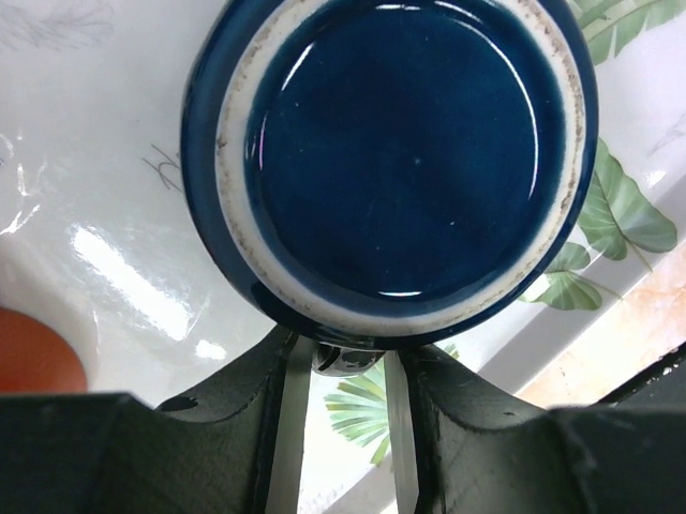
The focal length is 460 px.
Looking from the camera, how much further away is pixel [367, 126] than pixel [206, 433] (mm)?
40 mm
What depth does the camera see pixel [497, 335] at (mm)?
211 mm
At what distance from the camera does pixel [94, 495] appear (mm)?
30 mm
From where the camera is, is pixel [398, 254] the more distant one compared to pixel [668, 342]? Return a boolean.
false
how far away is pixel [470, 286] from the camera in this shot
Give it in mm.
91 mm
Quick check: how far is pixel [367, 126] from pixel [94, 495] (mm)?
69 mm
